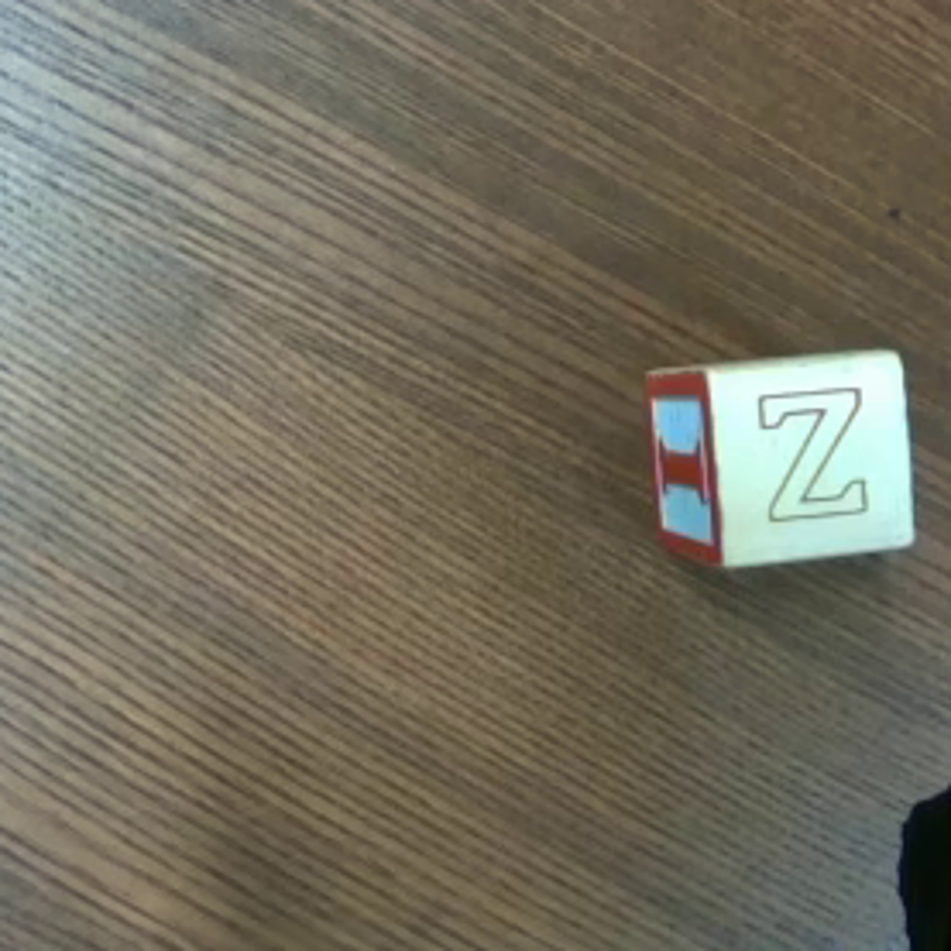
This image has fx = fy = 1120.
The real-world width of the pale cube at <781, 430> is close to 4 cm.
